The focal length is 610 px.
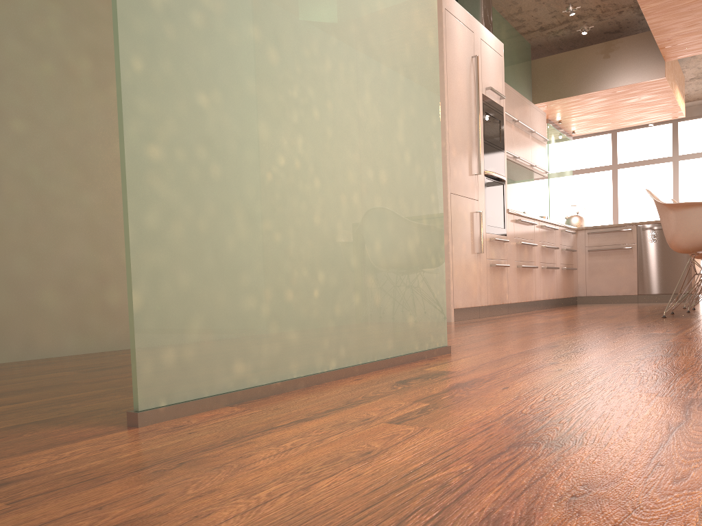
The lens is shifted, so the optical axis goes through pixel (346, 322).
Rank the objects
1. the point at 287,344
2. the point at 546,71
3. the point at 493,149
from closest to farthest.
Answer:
the point at 287,344
the point at 493,149
the point at 546,71

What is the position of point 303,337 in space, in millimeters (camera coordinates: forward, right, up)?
(1497, -107, -39)

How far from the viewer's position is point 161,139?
3.76 ft

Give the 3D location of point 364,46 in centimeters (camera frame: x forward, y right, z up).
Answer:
(173, 5, 79)

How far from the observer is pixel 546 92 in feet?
25.8

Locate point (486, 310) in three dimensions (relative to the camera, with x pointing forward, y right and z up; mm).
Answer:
(4787, 1106, 88)

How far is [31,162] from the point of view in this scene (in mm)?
2528

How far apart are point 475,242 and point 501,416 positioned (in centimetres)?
365

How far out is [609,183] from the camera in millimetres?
11556

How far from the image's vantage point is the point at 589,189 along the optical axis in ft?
38.6

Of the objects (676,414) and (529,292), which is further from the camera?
(529,292)

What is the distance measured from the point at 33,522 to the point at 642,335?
2566 mm

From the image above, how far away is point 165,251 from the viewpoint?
1.15 m

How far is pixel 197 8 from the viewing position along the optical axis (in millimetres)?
1221

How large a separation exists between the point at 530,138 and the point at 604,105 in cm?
219

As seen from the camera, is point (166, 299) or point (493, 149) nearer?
point (166, 299)

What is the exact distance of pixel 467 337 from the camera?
2.83m

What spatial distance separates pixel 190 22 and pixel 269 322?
641mm

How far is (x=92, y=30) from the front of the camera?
276 centimetres

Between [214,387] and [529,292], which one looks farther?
[529,292]

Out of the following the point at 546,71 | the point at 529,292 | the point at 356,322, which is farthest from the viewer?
the point at 546,71

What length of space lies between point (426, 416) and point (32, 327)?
80.7 inches

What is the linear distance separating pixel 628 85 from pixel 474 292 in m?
4.57
